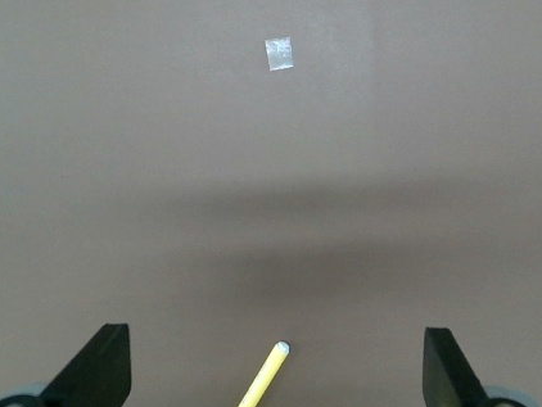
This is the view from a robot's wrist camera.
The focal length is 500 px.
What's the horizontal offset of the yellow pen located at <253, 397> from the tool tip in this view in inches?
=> Roughly 1.9 inches left.
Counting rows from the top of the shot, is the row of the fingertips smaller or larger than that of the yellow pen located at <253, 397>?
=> The row number is smaller for the fingertips.
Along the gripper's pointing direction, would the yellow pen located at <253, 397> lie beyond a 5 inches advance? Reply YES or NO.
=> YES
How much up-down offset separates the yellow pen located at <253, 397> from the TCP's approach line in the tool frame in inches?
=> A correction of 8.9 inches down.
